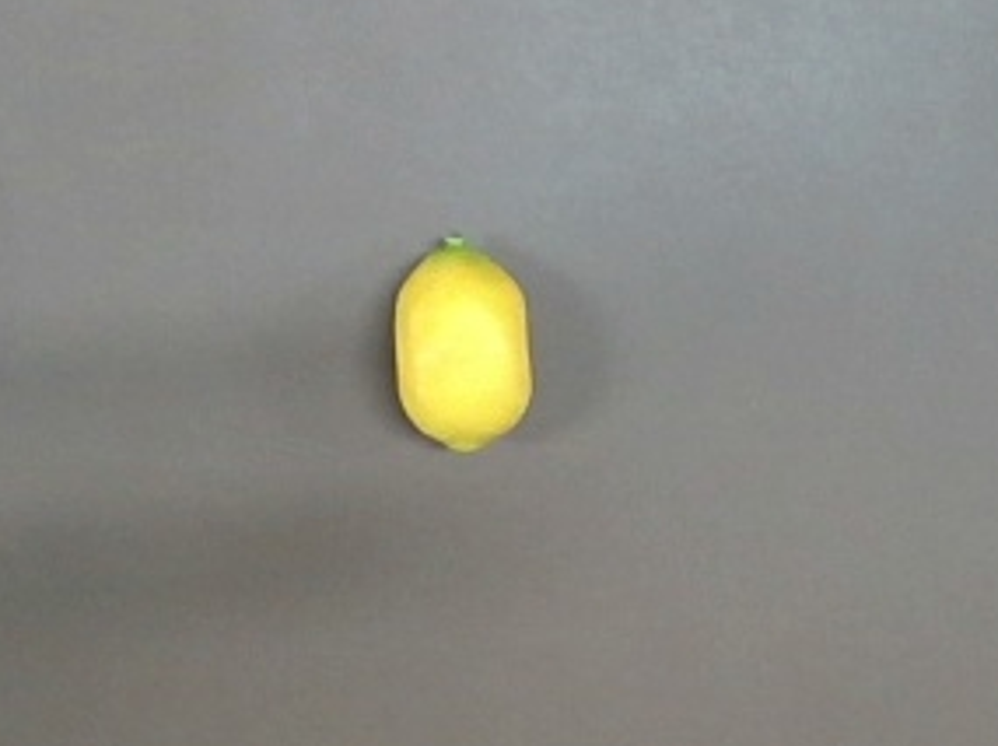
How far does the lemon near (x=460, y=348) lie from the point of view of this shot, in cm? around 55.6 centimetres
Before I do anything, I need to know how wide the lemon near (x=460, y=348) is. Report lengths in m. around 0.059 metres
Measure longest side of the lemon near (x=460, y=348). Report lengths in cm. around 9.1 centimetres
